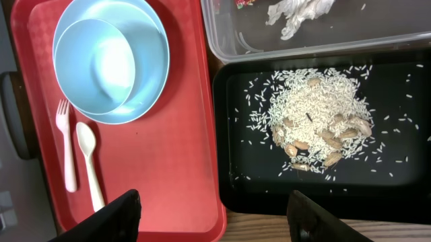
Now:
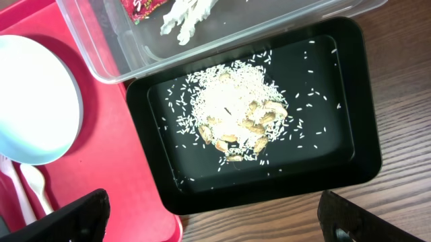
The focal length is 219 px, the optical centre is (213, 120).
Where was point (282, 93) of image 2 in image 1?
[371, 112]
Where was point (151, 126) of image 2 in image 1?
[222, 115]
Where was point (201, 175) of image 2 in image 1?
[258, 175]
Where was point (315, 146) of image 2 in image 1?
[390, 174]
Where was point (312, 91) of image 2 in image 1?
[405, 116]
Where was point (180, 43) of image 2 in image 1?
[282, 37]
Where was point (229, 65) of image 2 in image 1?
[322, 71]
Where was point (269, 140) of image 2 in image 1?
[342, 157]
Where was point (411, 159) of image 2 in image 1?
out of view
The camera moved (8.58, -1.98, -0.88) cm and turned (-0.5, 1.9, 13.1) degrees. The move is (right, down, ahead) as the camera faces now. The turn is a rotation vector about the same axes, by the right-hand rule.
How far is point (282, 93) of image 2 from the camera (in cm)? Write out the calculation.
Same point in image 1: (371, 112)
Lens distortion: small
With the camera's turn undone = (371, 112) rotated by (0.5, -1.9, -13.1) degrees = (354, 76)
Shift in x = 354 - 282 = 72 px
Pixels from centre = 354 - 213 = 141 px
Depth = (focal length * move right - pixels from centre * move ahead) / shift = (219 * 8.58 - 141 * (-0.88)) / 72 = (1879.02 - (-124.08)) / 72 = 2003.1 / 72 = 27.8 cm
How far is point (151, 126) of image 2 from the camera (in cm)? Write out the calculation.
Same point in image 1: (222, 115)
Lens distortion: small
With the camera's turn undone = (222, 115) rotated by (0.5, -1.9, -13.1) degrees = (213, 112)
Shift in x = 213 - 151 = 62 px
Pixels from centre = 213 - 213 = 0 px
Depth = (focal length * move right - pixels from centre * move ahead) / shift = (219 * 8.58 - 0 * (-0.88)) / 62 = (1879.02 - 0) / 62 = 1879.02 / 62 = 30.3 cm
